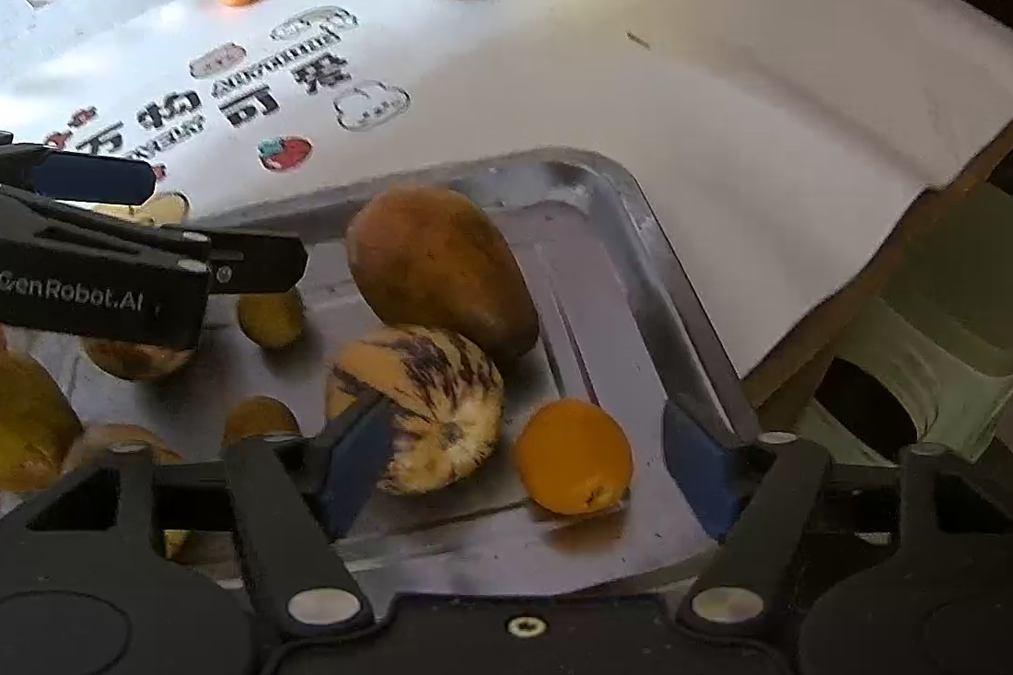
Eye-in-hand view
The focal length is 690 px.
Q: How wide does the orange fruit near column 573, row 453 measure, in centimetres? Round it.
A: That'd be about 3cm.
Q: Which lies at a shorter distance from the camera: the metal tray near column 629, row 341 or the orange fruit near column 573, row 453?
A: It looks like the orange fruit is nearer.
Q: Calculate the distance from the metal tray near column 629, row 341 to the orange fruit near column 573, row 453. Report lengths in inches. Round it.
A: Around 3in.
